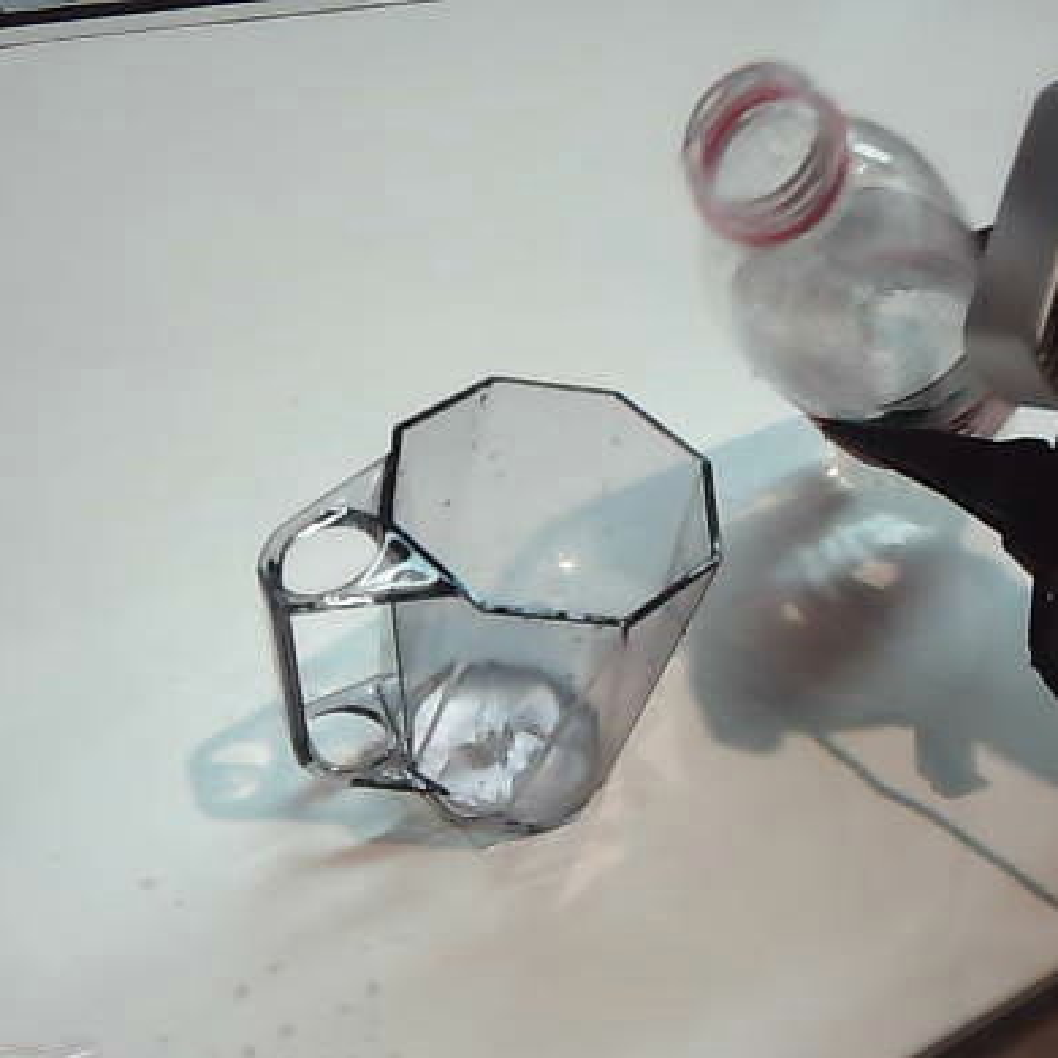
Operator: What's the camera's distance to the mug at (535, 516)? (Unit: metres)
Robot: 0.323 metres
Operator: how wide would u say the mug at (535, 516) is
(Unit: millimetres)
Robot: 92 millimetres
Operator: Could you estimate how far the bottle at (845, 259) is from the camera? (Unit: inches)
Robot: 11.2 inches
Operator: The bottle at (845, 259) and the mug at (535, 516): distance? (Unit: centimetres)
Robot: 9.8 centimetres
